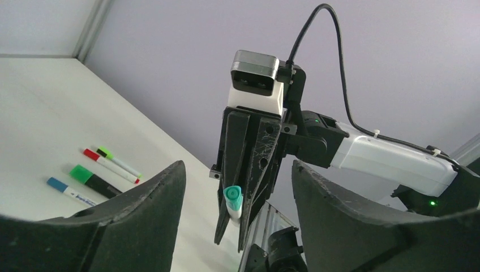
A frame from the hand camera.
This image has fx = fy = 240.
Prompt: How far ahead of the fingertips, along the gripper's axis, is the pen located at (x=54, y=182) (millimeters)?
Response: 115

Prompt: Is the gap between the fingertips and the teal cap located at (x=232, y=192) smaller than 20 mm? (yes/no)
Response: No

